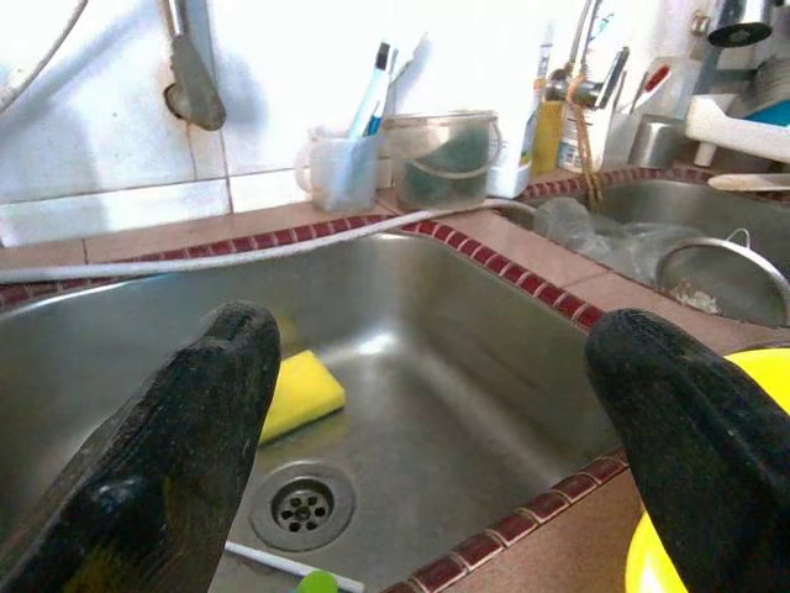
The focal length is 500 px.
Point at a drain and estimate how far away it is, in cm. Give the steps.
Pixel: (303, 505)
Endpoints: (256, 495), (349, 519)
Apparent span = √((349 − 256)² + (519 − 495)²) = 96 px
Physical span ≈ 8.0 cm
Depth = focal length × physical span / apparent span = 500 × 8.0 / 96 = 41.7 cm
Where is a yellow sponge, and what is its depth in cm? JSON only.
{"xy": [309, 392], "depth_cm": 46.6}
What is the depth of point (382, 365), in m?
0.531
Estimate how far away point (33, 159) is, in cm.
38.9
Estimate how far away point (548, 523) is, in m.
0.211
